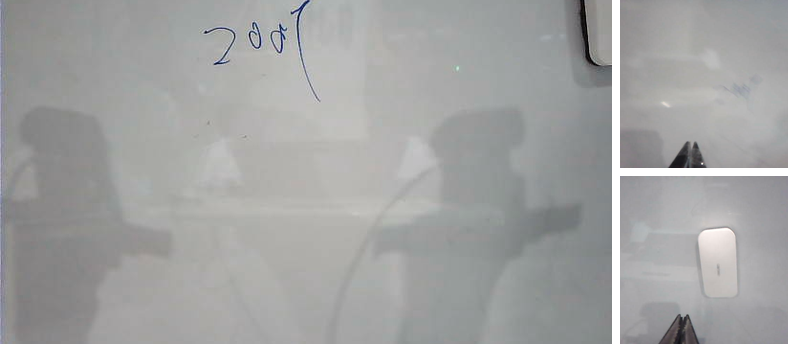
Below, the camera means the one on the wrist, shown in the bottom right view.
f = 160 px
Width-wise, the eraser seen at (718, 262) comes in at 0.066 m.
